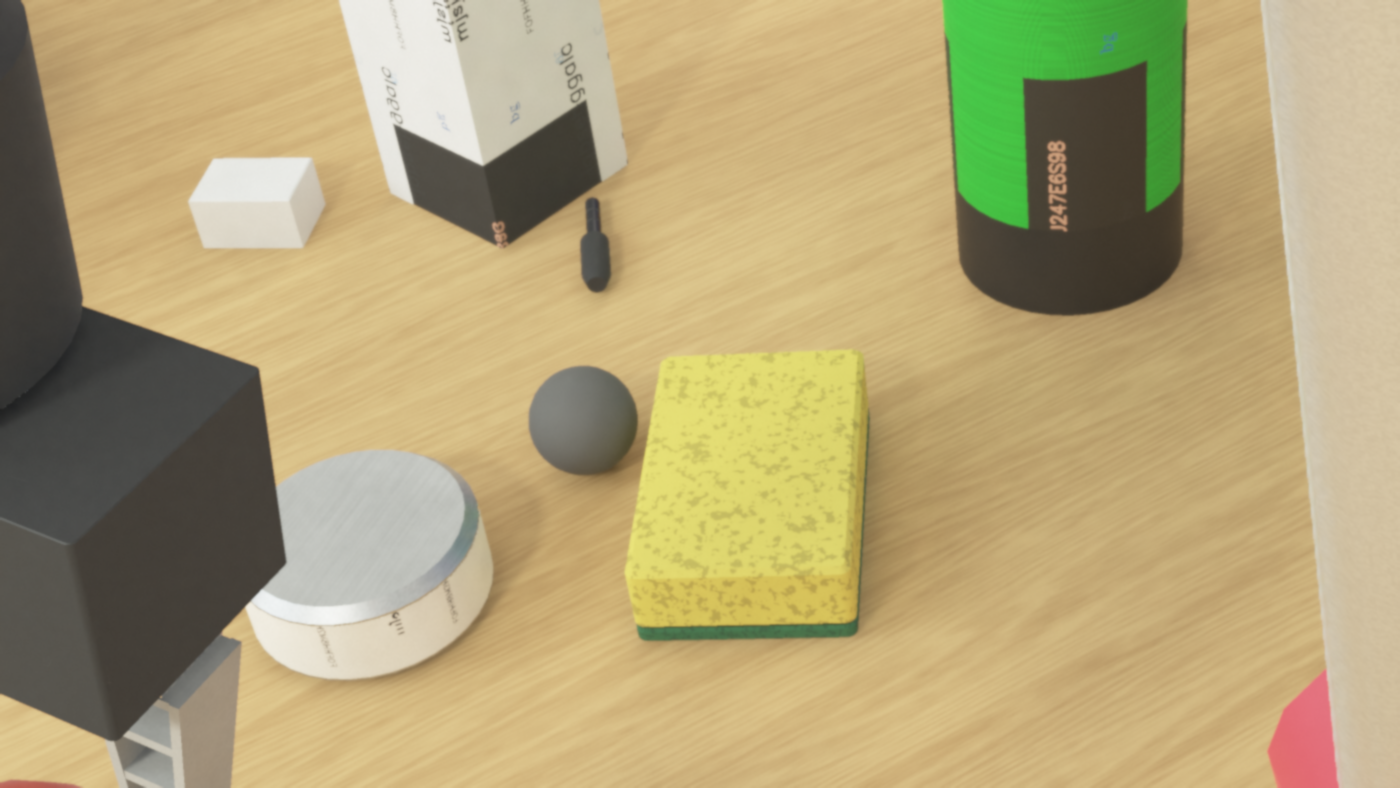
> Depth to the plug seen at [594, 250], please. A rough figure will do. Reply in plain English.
It's about 873 mm away.
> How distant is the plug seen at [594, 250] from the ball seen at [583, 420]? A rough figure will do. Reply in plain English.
About 132 mm, straight-line.
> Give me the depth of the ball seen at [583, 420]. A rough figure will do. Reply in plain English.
It's 759 mm away.
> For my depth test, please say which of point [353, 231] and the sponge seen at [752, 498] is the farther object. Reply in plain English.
Point [353, 231] is deeper.
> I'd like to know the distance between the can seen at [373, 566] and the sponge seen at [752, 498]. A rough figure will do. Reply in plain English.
About 128 mm.
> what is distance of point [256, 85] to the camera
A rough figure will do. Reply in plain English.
1035 mm from the camera.
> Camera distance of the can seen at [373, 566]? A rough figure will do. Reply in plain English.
About 712 mm from the camera.
